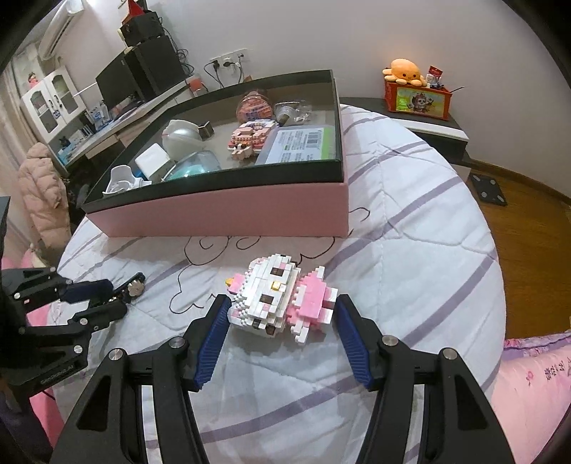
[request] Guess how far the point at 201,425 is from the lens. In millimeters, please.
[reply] Maybe 87 millimeters.
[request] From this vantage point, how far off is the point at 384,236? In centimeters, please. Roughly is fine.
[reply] Roughly 13 centimeters from the viewpoint.
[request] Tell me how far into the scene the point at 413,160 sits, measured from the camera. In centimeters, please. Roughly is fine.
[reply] About 16 centimeters from the camera.
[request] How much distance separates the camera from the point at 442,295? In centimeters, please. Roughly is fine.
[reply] Around 10 centimeters.
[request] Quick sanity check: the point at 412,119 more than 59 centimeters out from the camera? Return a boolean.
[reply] true
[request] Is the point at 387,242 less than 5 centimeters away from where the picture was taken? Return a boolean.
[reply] false
